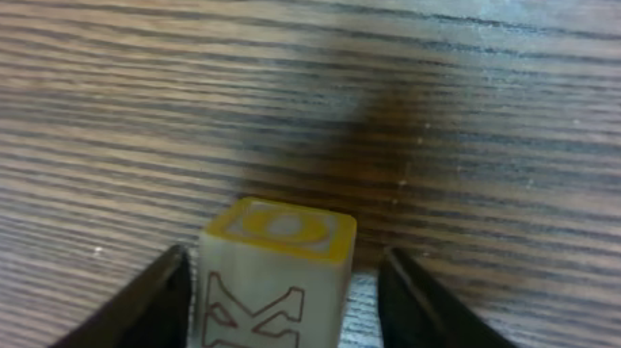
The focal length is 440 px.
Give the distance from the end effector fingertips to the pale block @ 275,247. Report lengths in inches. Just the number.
0.5
